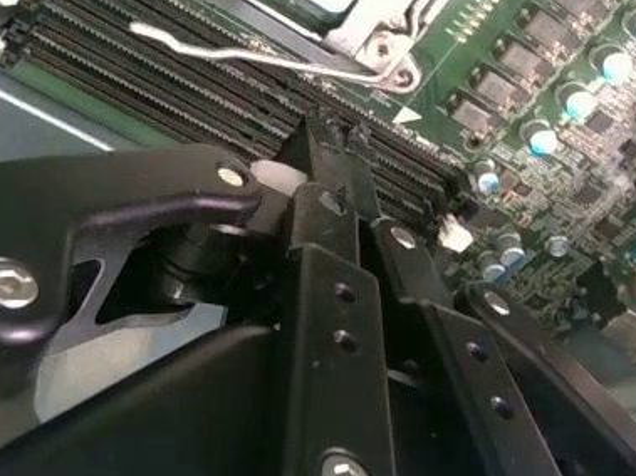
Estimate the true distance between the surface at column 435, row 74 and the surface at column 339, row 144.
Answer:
About 2.3 inches apart.
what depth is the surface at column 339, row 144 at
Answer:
Roughly 5.9 inches.
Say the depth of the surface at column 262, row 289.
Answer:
4.2 inches from the camera.
